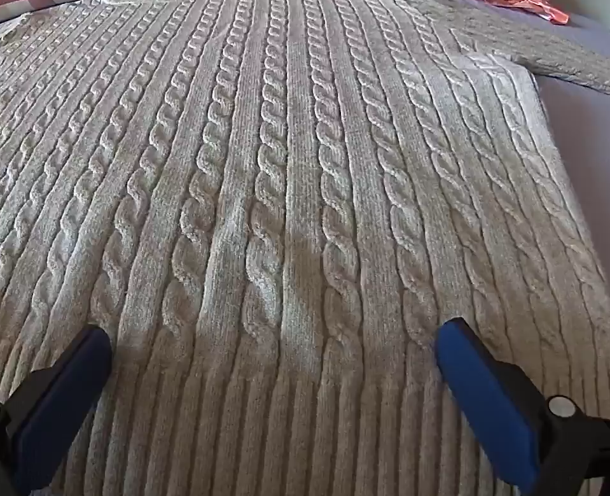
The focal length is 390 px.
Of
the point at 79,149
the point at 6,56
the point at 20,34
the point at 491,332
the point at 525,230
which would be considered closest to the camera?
the point at 491,332

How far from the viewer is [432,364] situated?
0.11 m

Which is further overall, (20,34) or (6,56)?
(20,34)

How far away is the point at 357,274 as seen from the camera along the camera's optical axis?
130 mm

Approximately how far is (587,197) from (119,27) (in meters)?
0.36

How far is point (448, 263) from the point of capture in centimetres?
13.4

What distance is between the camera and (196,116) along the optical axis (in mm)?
183

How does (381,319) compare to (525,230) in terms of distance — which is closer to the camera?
(381,319)

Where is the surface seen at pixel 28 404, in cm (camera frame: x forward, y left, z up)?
(6.5, 5.9, -3.6)

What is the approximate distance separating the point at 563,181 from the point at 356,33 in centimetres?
18.0

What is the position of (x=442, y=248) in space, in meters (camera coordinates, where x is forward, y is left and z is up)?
(0.138, -0.050, -0.001)

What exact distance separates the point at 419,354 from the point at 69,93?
9.33 inches

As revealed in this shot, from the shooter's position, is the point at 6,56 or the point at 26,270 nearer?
the point at 26,270

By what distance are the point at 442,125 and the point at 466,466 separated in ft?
0.52

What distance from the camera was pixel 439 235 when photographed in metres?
0.14

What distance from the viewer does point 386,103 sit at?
0.20 metres

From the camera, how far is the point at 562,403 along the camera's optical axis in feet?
0.22

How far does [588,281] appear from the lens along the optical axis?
125 mm

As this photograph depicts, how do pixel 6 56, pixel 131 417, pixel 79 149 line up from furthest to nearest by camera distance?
pixel 6 56 > pixel 79 149 > pixel 131 417

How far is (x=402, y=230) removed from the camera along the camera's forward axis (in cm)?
14.2

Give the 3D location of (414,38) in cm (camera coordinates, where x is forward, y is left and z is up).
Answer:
(25.5, -8.5, 15.3)

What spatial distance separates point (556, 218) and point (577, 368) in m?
0.07
